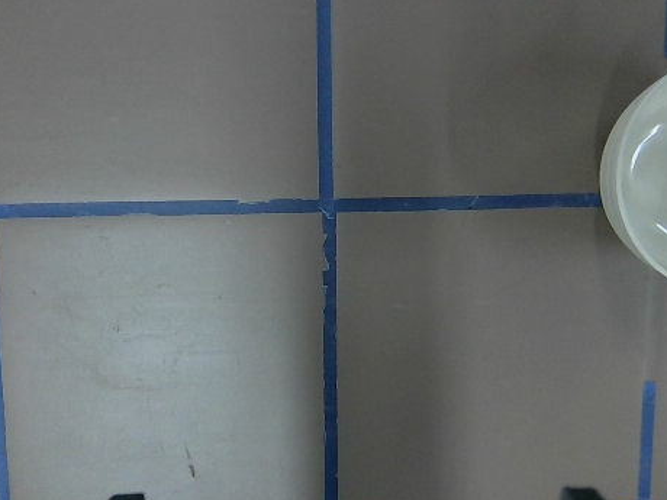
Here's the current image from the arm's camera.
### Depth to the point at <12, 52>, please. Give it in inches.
17 inches

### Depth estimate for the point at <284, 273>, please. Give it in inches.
19 inches

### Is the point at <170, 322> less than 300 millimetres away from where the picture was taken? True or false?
False

